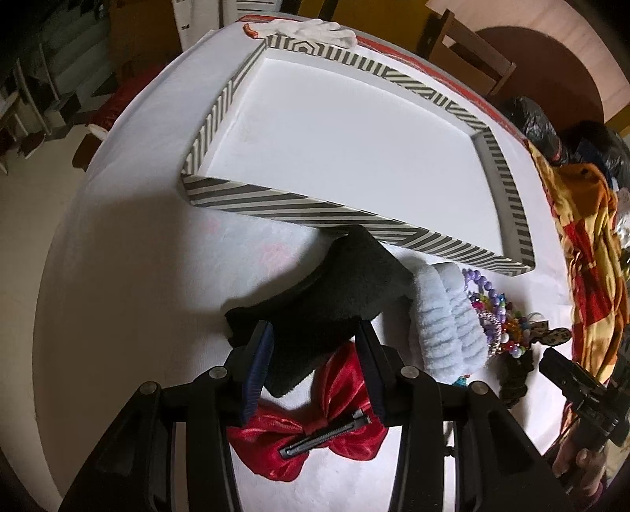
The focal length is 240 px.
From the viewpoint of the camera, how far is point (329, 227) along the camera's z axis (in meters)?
0.158

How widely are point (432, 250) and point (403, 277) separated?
0.184 feet

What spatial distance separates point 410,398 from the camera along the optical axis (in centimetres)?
6.5

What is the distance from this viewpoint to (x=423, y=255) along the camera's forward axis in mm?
183

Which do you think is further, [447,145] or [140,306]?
[447,145]

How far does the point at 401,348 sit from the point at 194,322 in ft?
0.455

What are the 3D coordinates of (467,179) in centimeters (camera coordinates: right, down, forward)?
(18.4, -10.4, 23.8)

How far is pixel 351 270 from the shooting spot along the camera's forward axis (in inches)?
5.21

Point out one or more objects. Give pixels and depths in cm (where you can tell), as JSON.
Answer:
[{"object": "striped tray", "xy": [323, 208], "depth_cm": 13.4}, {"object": "red bow", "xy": [334, 437], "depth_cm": 11.3}, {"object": "bead bracelets", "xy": [492, 315]}, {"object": "white tablecloth", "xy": [129, 283], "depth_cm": 12.0}]

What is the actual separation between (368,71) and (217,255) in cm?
27.4

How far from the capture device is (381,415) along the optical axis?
0.069 metres

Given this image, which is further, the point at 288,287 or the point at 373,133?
the point at 373,133

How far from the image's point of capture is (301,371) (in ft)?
0.395

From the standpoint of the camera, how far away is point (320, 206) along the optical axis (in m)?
0.133

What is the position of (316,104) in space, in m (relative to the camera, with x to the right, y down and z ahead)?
(0.001, -0.157, 0.201)

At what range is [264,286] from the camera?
0.145 metres

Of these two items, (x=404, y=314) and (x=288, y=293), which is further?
(x=404, y=314)

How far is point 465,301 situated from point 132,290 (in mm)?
217
